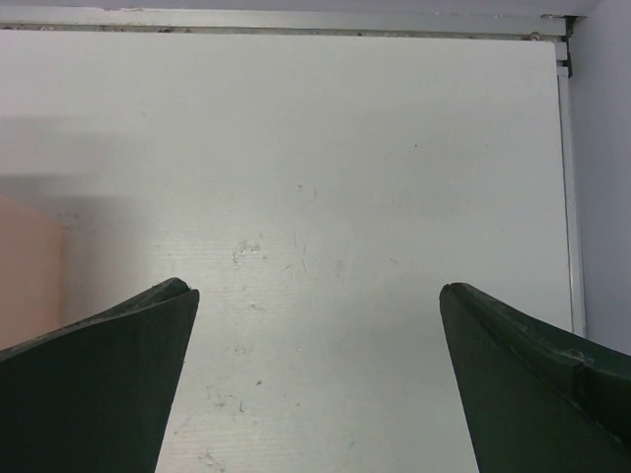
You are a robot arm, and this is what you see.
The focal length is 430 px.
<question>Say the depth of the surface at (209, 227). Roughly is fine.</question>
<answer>About 43cm.</answer>
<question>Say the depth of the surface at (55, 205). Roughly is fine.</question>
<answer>About 44cm.</answer>
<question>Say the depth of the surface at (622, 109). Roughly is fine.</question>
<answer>About 41cm.</answer>
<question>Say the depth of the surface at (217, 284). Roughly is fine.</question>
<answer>About 43cm.</answer>
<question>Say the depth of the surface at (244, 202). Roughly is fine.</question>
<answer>About 44cm.</answer>
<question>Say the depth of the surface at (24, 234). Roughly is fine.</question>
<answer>About 36cm.</answer>
